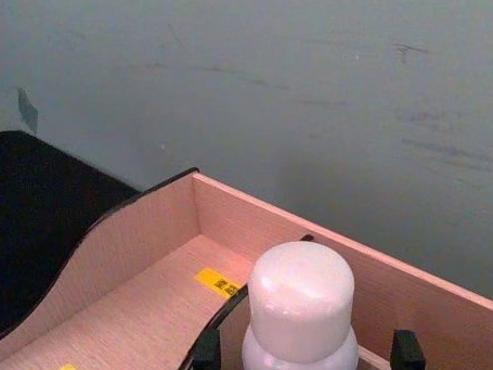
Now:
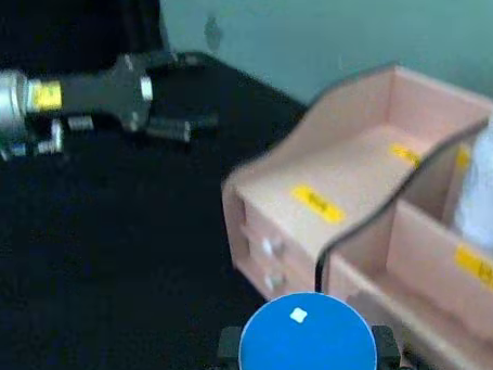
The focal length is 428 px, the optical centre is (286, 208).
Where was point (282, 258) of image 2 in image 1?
out of view
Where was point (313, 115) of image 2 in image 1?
[81, 256]
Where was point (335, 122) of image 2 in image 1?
[120, 254]
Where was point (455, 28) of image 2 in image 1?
[268, 111]
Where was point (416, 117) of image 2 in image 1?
[229, 229]
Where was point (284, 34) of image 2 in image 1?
[100, 114]
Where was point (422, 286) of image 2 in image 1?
out of view
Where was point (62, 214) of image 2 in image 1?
out of view
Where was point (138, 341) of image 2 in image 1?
out of view
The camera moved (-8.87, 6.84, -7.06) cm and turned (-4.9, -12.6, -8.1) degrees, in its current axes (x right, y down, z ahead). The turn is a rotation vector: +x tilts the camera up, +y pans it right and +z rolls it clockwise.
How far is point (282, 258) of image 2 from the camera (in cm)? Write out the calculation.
Same point in image 1: out of view, so can't triangulate
Estimated depth ≈ 32.0 cm
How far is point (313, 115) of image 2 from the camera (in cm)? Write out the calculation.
Same point in image 1: (81, 256)
Lens distortion: small
Without the rotation = (81, 256) rotated by (4.9, 12.6, 8.1) degrees = (186, 196)
Parallax in x = 186 − 313 = -127 px
Pixels from centre = 186 − 286 = -100 px
Depth = (focal length × move right − pixels from centre × move ahead) / parallax = (428 × (-8.87) − (-100) × (-7.06)) / (-127) = (-3796.36 − 706) / (-127) = -4502.36 / (-127) = 35.5 cm
